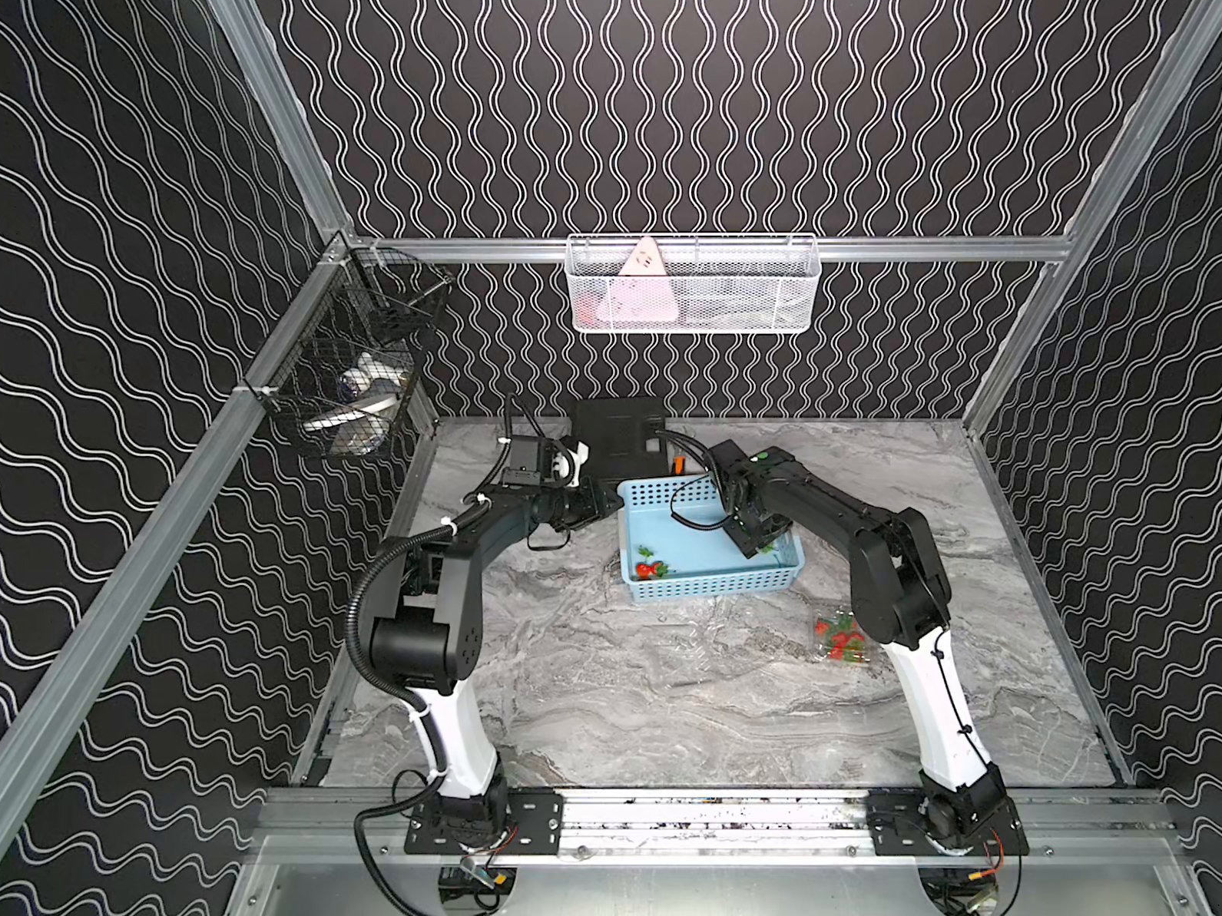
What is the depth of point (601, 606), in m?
0.963
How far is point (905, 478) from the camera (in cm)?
113.7
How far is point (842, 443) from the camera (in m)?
1.191
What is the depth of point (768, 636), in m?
0.932
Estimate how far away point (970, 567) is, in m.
1.006
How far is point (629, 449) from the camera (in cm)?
109.4
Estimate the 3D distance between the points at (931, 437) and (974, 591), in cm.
36.0
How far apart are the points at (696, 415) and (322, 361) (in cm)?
70.2
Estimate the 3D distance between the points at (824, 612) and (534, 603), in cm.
48.4
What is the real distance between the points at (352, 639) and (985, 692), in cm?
86.3
